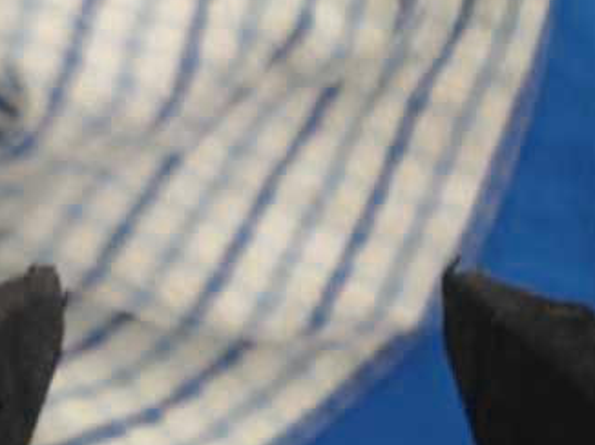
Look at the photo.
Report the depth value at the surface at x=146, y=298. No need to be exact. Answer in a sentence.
The distance between the lens and the surface at x=146, y=298 is 32 centimetres.

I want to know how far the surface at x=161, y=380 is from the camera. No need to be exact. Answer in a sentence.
The surface at x=161, y=380 has a depth from the camera of 31 centimetres.

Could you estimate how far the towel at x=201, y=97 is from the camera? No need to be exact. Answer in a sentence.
Relative to the camera, the towel at x=201, y=97 sits at a depth of 33 centimetres.

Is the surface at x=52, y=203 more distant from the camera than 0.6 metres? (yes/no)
No

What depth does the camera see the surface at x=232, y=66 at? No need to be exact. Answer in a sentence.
In camera coordinates, the surface at x=232, y=66 has a depth of 33 centimetres.

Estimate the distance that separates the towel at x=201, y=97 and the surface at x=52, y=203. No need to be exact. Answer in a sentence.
The real-world distance between the towel at x=201, y=97 and the surface at x=52, y=203 is approximately 5 centimetres.

